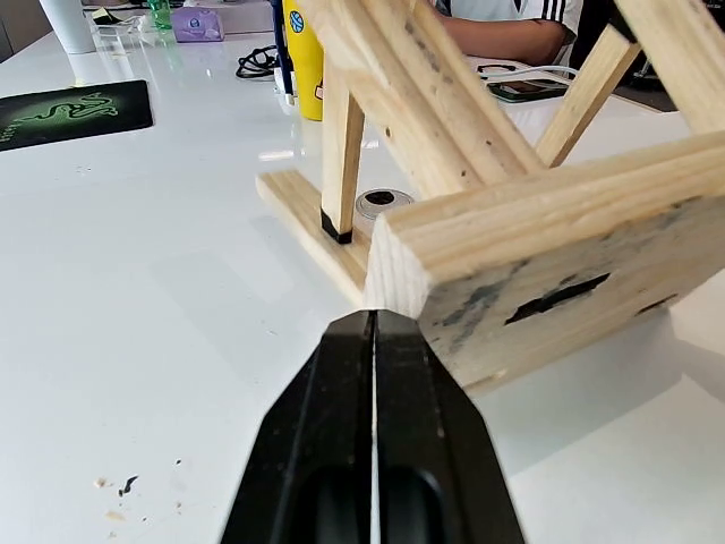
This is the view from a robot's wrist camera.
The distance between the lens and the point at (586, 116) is 225 mm.
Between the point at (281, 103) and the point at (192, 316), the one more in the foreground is the point at (192, 316).
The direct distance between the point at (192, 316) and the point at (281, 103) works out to 456 mm.
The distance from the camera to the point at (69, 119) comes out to 481 mm.
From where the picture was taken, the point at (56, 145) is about 418 mm away.
